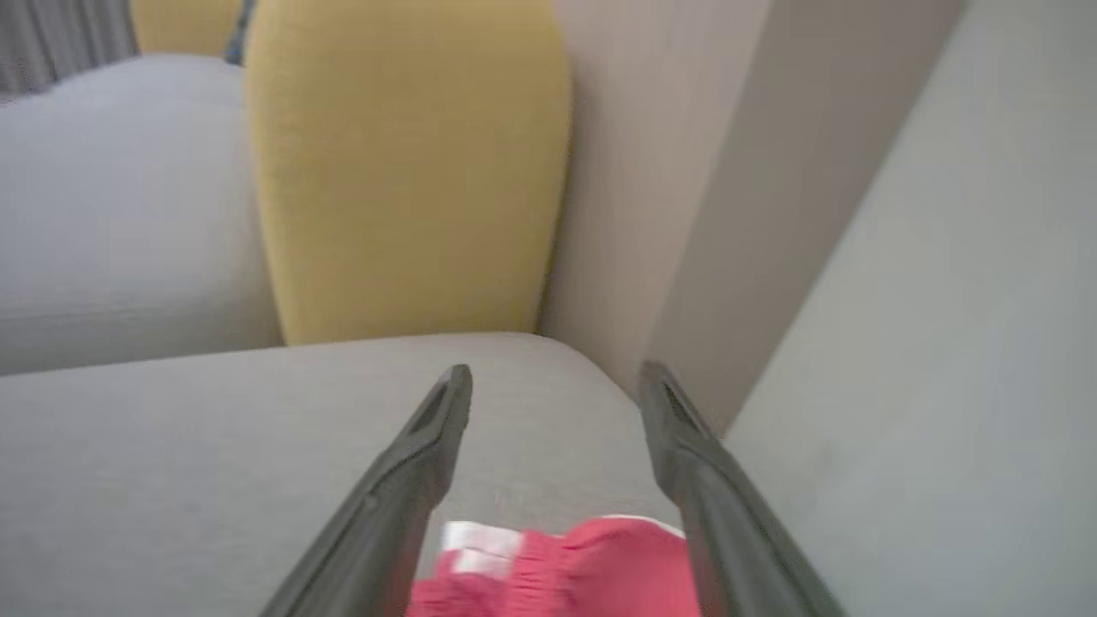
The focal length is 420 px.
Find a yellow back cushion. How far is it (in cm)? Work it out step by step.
Location: (403, 163)
Opposite edges: (254, 172), (566, 172)
Size in the image = 566 - 254 = 312 px
Actual size: about 29.8 cm
Depth = focal length * actual size / size in the image = 420 * 29.8 / 312 = 40.1 cm
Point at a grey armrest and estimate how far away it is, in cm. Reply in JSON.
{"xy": [943, 343], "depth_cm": 42.0}
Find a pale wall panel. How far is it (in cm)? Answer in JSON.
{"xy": [686, 188], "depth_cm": 36.4}
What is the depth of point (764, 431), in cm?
61.2
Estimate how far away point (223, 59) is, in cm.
172.6
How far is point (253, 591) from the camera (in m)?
0.187
